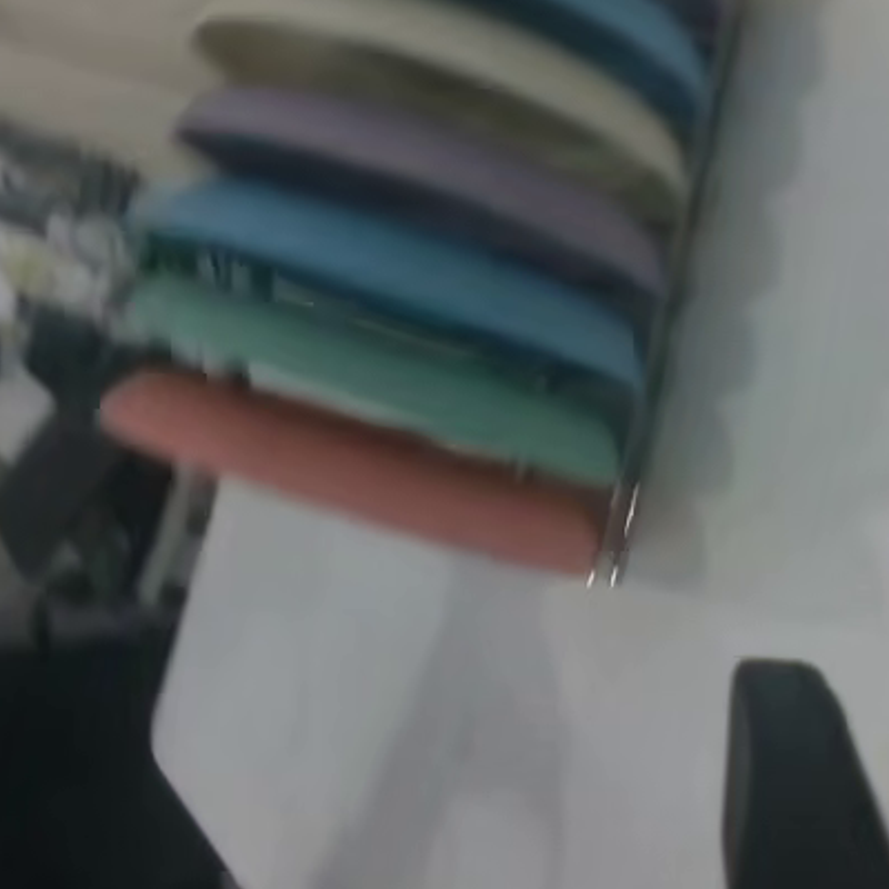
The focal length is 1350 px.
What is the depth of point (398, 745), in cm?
65.7
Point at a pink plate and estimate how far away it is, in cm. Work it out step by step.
Position in the image: (372, 472)
Edges: (110, 395), (598, 543)
Span in the image = sqrt((598 - 110)^2 + (543 - 395)^2) = 510 px
True span: about 18.5 cm
Distance from the camera = focal length * true span / span in the image = 1350 * 18.5 / 510 = 49.0 cm
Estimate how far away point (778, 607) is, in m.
0.45
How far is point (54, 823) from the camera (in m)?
2.30
